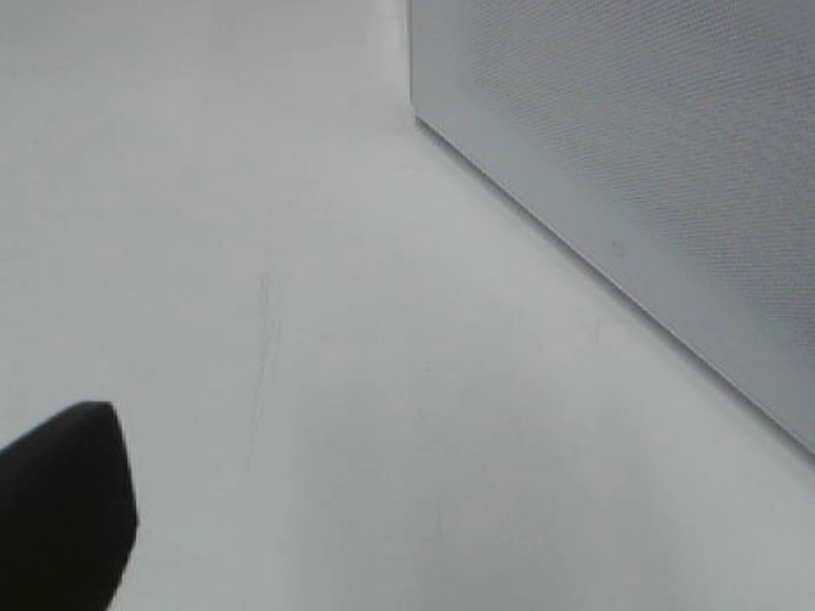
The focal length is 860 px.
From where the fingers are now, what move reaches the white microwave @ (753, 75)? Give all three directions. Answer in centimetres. right 10.6 cm / up 1.3 cm / forward 22.6 cm
